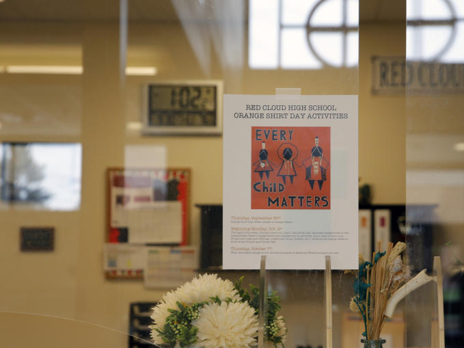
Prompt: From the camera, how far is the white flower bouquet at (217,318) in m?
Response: Maybe 1.65 metres.

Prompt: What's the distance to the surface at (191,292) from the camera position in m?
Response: I'd estimate 1.69 metres.

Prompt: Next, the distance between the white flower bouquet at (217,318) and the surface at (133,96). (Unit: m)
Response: ~0.79 metres

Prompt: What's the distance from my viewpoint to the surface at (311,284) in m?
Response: Maybe 1.79 metres.

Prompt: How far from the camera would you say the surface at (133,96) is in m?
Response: About 2.23 metres from the camera.

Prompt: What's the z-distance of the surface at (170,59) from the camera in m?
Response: Roughly 2.04 metres.

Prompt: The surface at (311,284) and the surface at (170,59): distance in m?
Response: It comes to 0.63 metres.

